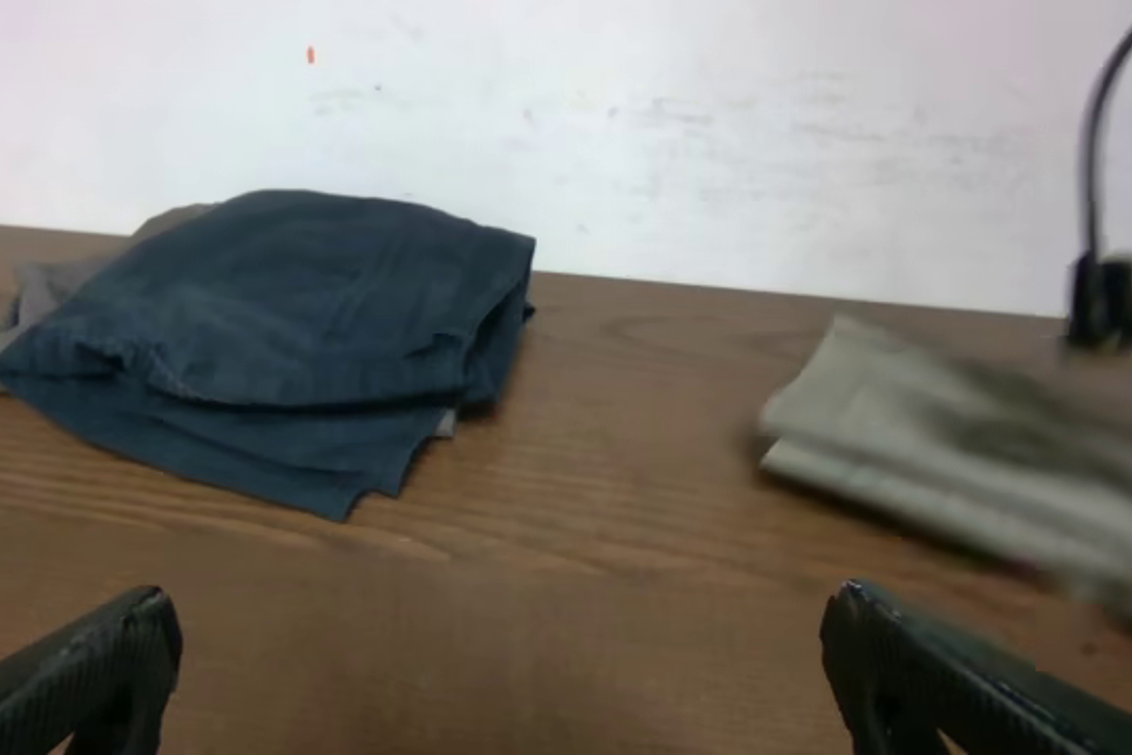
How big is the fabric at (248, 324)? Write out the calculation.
Physical size ≈ 25.2 cm
Edge pixels: (91, 280), (496, 396)
Apparent size = √((496 − 91)² + (396 − 280)²) = 421 px
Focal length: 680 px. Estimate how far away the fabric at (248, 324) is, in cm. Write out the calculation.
Distance from the camera = focal length × physical size / apparent size = 680 × 25.2 / 421 = 40.7 cm
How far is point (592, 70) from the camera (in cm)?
53.0
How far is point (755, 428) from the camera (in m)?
0.429
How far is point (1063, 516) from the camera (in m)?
0.328
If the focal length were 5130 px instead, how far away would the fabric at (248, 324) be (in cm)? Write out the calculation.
Distance from the camera = focal length × physical size / apparent size = 5130 × 25.2 / 421 = 307.1 cm
